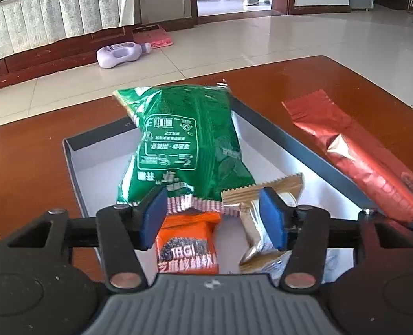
the brown table at column 391, row 98 camera range (inches): 13.8
distant one of the green snack bag at column 185, row 139, pixel column 286, row 138: pixel column 286, row 138
camera range to the grey box at column 297, row 149 (inches): 9.4
Euclidean the small orange snack pack at column 187, row 249–the green snack bag at column 185, row 139 (inches): 2.8
measured depth of the small orange snack pack at column 187, row 249 (inches): 7.0
